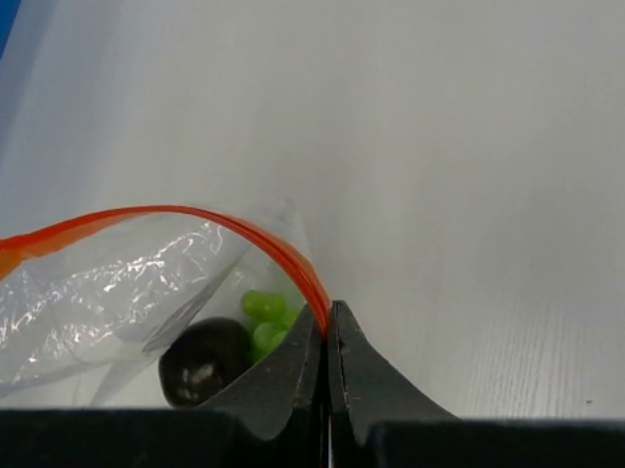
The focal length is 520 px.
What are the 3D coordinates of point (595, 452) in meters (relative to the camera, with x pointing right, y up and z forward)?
(0.018, -0.014, 0.032)

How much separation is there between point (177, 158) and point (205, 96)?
0.053 metres

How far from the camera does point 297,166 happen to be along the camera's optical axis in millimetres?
383

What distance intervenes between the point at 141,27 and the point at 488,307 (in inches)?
13.69

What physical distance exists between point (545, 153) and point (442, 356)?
0.513 ft

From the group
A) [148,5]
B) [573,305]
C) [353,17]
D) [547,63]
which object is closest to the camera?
[573,305]

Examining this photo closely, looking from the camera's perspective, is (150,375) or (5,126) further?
(5,126)

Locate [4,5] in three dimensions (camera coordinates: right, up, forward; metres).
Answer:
(-0.252, 0.187, 0.438)

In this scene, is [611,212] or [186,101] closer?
[611,212]

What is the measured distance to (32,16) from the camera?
45.3cm

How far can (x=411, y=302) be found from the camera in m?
0.350

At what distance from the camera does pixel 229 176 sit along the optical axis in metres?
0.392

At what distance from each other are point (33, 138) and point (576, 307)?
1.404 feet

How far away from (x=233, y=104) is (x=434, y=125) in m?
0.152

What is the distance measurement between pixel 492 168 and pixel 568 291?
0.318 feet

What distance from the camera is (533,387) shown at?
326 millimetres

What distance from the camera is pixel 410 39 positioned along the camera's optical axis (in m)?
0.385

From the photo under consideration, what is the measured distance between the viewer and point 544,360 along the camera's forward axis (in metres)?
0.327

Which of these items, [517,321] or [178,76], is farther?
[178,76]

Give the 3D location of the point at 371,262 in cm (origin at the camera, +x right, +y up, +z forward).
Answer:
(4.1, -2.0, 36.0)

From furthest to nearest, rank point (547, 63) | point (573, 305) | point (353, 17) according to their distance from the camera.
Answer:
point (353, 17) > point (547, 63) > point (573, 305)

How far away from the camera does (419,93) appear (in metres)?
0.376

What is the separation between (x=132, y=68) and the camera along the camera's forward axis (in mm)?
425
